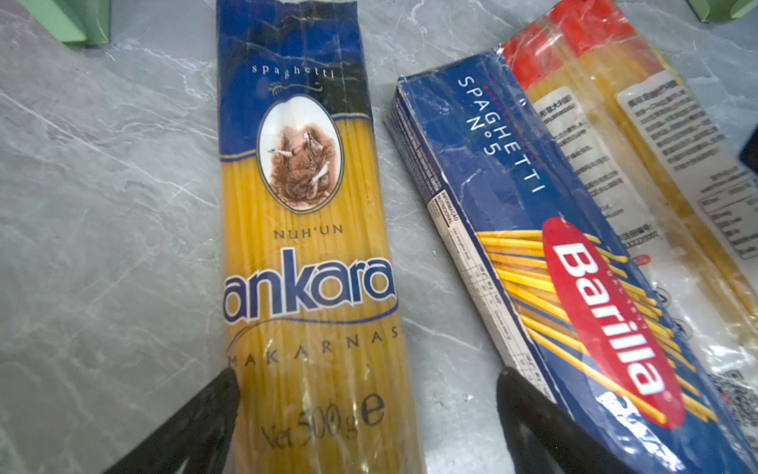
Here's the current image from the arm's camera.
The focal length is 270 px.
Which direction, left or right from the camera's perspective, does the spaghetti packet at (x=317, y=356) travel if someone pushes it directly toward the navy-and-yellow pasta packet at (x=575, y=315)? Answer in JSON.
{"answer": "right"}

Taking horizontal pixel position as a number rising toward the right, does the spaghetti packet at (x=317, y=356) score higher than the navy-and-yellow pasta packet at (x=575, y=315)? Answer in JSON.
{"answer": "no"}

